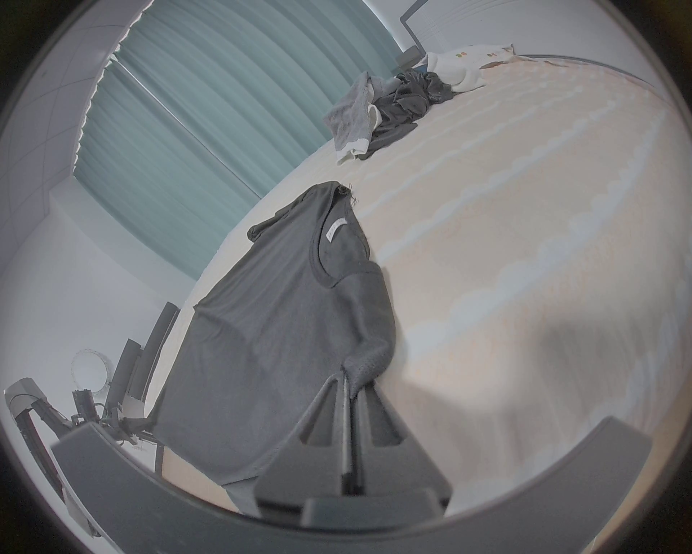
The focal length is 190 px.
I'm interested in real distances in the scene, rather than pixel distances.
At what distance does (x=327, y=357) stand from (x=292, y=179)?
0.853m

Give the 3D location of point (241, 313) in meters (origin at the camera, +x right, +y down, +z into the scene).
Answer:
(-0.139, 0.049, 0.230)

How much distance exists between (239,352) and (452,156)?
12.33 inches

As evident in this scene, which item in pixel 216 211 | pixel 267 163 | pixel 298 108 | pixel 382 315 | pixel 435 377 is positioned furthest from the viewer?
pixel 216 211

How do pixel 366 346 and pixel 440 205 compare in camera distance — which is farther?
pixel 440 205

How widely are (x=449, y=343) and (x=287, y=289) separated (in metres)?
0.156

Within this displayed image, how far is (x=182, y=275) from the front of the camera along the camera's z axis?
2020 millimetres

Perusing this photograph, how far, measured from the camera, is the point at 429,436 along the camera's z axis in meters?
0.061

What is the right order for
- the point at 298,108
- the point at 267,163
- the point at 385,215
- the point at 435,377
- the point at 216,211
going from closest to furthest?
the point at 435,377
the point at 385,215
the point at 298,108
the point at 267,163
the point at 216,211

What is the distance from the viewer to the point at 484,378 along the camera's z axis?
6.2 centimetres

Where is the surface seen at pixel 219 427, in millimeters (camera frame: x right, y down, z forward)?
(-121, 144, 127)

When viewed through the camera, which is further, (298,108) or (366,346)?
(298,108)

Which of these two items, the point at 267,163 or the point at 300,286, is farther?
the point at 267,163

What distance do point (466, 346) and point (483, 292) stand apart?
2.9 cm

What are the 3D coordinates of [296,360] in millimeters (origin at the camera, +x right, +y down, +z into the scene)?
(-35, 60, 125)

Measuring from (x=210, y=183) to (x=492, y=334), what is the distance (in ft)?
6.870

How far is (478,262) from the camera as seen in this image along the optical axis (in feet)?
0.301

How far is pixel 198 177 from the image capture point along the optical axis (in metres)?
1.348

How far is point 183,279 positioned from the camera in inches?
79.36

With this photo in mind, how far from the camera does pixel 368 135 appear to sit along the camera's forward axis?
293mm

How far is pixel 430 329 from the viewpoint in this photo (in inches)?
3.55

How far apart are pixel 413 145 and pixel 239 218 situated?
191.7 cm

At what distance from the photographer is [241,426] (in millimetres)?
114
